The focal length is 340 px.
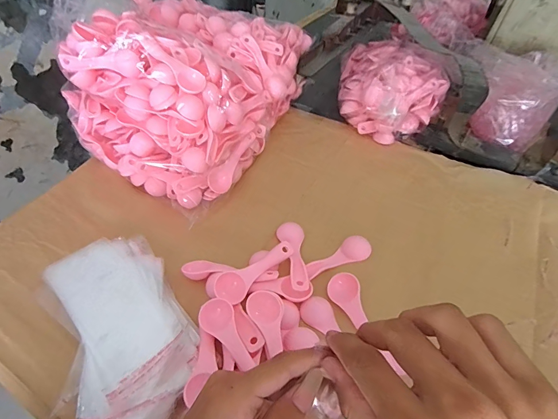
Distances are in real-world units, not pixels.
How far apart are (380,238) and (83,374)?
0.373 meters

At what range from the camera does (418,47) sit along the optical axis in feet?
2.340

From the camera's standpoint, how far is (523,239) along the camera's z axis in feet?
1.579

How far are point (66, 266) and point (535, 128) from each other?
0.741m

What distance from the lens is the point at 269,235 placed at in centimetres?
46.4

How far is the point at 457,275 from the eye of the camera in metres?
0.427

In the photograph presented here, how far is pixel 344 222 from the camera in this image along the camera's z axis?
481mm

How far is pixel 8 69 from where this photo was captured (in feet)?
2.666

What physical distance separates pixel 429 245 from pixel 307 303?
186 mm

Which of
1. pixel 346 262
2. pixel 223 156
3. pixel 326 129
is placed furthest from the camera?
pixel 326 129

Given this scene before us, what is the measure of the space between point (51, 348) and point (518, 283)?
52.4 cm

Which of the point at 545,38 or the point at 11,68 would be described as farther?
the point at 11,68

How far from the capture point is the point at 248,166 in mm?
533

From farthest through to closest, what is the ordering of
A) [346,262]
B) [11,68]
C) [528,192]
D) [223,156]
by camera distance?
[11,68]
[528,192]
[223,156]
[346,262]

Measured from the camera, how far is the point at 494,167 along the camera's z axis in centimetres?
59.0

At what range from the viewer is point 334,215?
490 mm

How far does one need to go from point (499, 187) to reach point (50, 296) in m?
0.632

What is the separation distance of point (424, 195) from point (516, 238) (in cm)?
12.7

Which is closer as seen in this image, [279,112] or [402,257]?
[402,257]

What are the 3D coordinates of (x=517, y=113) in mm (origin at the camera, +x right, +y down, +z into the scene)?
(387, -155, 602)

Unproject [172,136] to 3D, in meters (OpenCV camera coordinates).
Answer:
(-0.141, -0.095, 0.444)

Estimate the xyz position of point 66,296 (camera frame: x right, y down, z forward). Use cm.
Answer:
(-23.0, 9.4, 34.6)

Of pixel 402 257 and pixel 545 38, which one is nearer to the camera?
pixel 402 257
